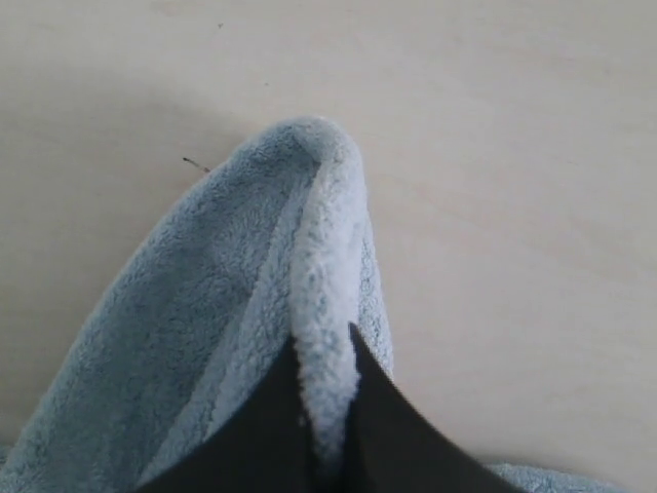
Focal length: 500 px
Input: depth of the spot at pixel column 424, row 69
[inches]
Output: approximately 8.3 in
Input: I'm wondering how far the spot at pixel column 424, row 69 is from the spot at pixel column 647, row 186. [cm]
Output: approximately 10.6 cm
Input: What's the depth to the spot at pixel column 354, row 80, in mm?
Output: approximately 208 mm
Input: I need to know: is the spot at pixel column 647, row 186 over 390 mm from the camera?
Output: no
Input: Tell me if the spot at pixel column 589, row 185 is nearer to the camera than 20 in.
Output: yes
